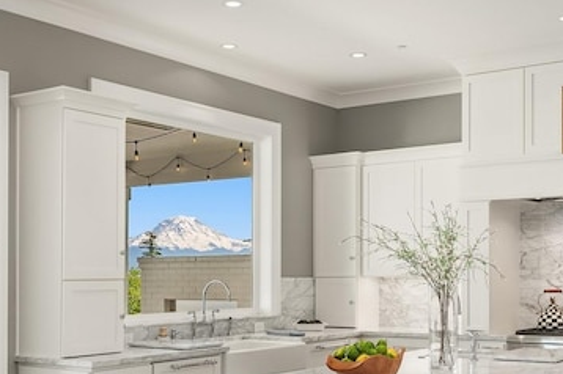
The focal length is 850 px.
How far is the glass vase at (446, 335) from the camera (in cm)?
393.4
